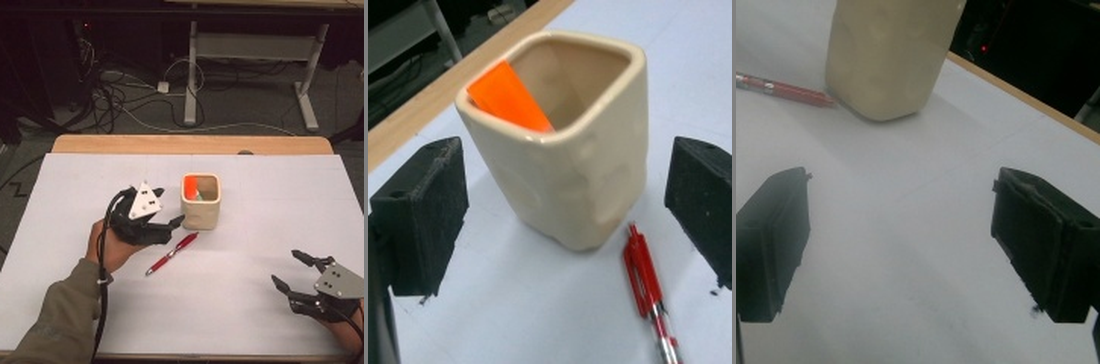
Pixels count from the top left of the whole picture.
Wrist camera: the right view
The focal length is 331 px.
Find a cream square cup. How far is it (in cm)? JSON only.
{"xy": [888, 52], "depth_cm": 23.8}
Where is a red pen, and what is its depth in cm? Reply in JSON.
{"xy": [742, 81], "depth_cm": 27.1}
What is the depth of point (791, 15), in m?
0.44
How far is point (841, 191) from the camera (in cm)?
21.2
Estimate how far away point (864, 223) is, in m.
0.20
